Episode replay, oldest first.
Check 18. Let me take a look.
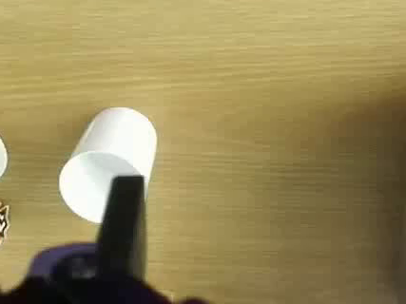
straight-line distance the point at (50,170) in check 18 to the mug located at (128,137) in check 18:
122 mm
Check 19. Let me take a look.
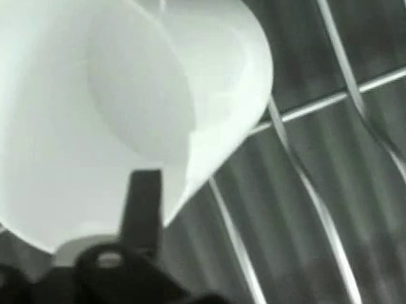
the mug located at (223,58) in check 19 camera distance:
201 mm
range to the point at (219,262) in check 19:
283 mm
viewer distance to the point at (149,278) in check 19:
114 mm
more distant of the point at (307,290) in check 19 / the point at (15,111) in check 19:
the point at (307,290) in check 19
